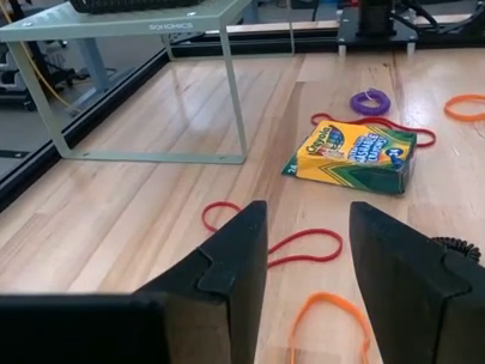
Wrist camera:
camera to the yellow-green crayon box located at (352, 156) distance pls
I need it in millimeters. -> Approximately 355 millimetres.
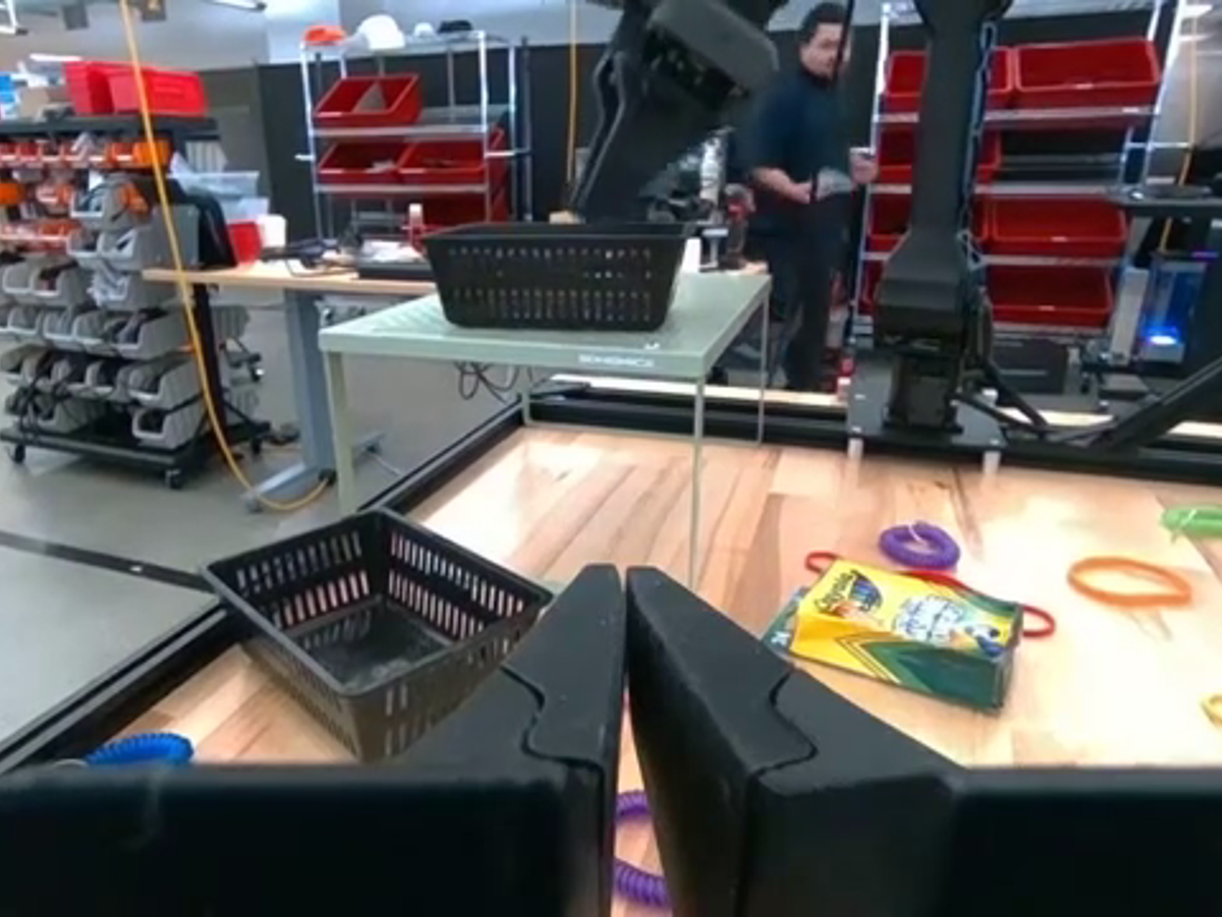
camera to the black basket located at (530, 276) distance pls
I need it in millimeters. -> Approximately 460 millimetres.
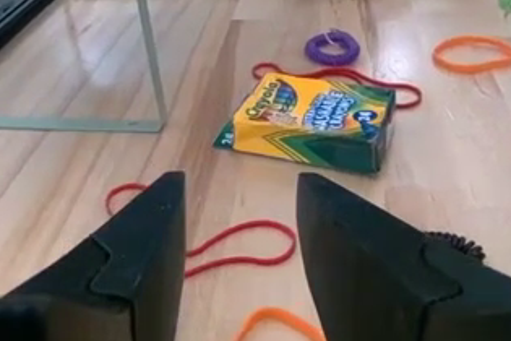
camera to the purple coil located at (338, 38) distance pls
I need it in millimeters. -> Approximately 489 millimetres.
